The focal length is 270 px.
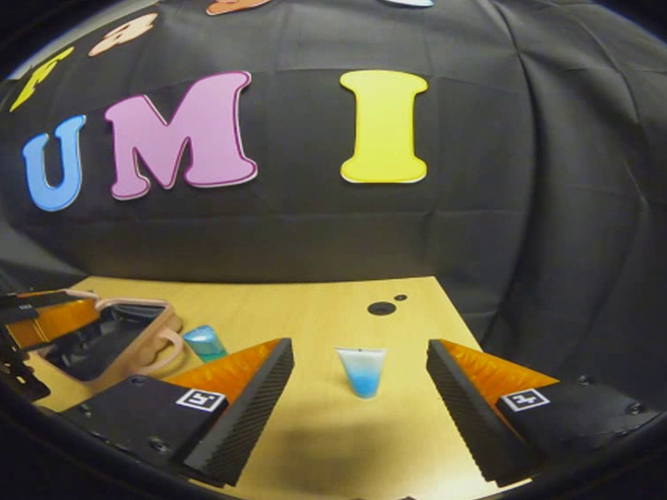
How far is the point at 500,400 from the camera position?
0.200 ft

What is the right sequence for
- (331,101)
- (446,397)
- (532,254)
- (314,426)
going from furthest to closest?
1. (532,254)
2. (331,101)
3. (314,426)
4. (446,397)

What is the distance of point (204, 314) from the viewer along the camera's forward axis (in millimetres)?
485

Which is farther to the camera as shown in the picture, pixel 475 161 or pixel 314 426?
pixel 475 161

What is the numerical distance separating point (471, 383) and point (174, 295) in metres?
0.659

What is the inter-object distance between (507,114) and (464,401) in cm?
60.2

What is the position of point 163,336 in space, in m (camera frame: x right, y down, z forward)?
(-0.298, 0.166, 0.359)

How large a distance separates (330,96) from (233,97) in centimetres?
18.4

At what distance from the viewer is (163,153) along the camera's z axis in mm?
424

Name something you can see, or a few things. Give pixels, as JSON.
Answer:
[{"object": "tube", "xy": [361, 371]}]

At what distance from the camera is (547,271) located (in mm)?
477

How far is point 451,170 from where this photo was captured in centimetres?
46.7

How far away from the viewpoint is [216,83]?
363mm

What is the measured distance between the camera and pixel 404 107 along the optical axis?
406 mm

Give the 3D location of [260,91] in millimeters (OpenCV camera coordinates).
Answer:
(-141, -329, 384)

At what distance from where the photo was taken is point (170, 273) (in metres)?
0.587

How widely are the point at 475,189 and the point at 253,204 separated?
0.454 m

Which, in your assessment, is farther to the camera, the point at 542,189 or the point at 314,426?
the point at 542,189
